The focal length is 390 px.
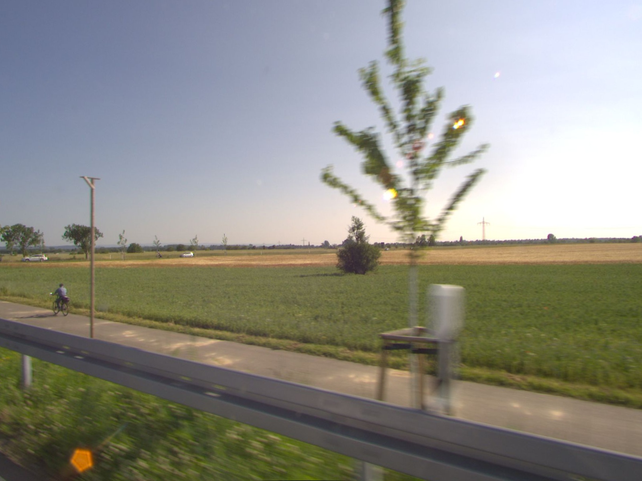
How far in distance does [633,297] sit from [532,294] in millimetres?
4889

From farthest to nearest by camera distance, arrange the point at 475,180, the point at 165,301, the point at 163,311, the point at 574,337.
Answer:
1. the point at 165,301
2. the point at 163,311
3. the point at 574,337
4. the point at 475,180

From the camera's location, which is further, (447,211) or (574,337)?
(574,337)

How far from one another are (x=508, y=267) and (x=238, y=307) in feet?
130

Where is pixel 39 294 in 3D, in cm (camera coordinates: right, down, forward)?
(-2020, 373, 2728)

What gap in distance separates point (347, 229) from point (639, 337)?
33193mm

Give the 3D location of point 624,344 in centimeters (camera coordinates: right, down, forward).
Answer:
(925, 308, 1246)

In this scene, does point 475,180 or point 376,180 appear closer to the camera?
point 376,180

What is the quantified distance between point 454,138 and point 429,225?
97cm

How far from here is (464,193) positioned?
4.73 meters

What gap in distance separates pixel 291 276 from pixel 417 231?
3760 centimetres

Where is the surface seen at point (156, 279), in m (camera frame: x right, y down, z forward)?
(-16.30, 3.74, 38.30)

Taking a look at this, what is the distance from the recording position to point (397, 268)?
51.4 metres

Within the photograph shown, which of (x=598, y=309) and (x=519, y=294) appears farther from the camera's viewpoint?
(x=519, y=294)

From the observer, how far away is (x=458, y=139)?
4.74 m

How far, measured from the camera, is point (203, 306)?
73.3 ft

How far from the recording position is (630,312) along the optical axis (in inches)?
697

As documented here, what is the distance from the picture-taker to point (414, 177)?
4.54 metres

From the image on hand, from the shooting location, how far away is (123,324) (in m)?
18.2

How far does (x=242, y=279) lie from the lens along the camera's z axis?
125 feet

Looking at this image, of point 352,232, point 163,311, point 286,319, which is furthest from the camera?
point 352,232

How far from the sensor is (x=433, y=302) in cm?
2137

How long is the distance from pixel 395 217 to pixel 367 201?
37 cm
